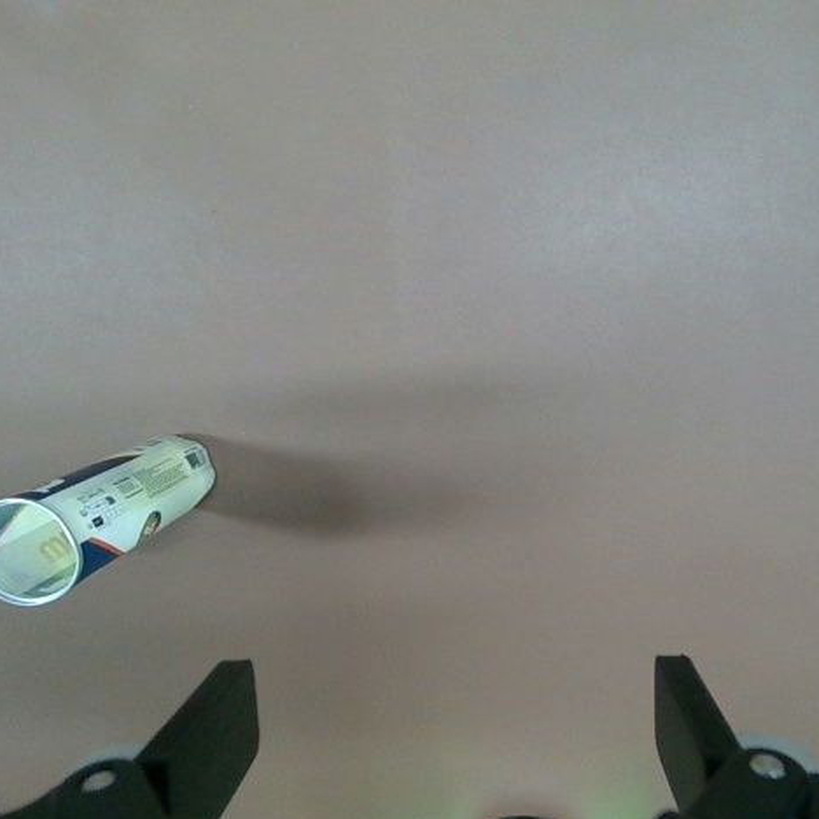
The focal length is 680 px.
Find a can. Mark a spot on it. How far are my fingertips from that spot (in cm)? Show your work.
Where the fingertips would meet: pixel (456, 669), depth ≈ 16.4 cm
Can: pixel (39, 541), depth ≈ 49.9 cm
Ahead = object depth - fingertip depth = 49.9 - 16.4 = 33.5 cm
Right of the fingertips ≈ -33.2 cm
Down from the fingertips ≈ 2.9 cm
Straight-line distance = √(ahead² + right² + down²) = √(33.5² + (-33.2)² + 2.9²) = 47.3 cm
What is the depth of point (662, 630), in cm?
64.9
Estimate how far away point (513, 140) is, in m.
0.57
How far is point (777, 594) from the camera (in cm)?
63.4
